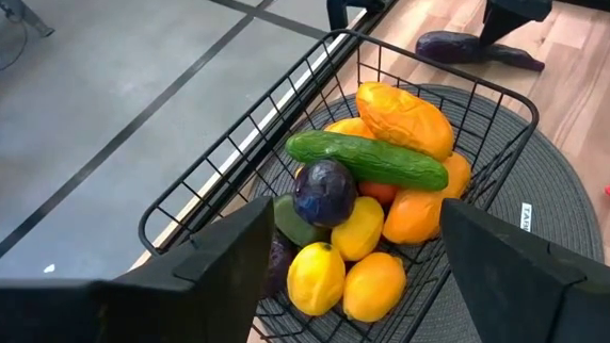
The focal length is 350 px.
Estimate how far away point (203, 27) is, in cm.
210.6
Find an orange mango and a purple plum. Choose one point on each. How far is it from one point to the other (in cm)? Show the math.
Orange mango: at (404, 117), depth ≈ 32.0 cm
Purple plum: at (325, 191), depth ≈ 30.3 cm
Offset across the image ≈ 9.8 cm
Depth offset = 32.0 - 30.3 = 1.7 cm
Total distance = √(offset across the image² + depth offset²) = √(9.8² + 1.7²) = 9.9 cm
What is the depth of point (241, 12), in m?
2.126
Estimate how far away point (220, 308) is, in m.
0.066
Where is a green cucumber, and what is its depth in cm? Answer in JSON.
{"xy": [369, 160], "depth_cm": 33.0}
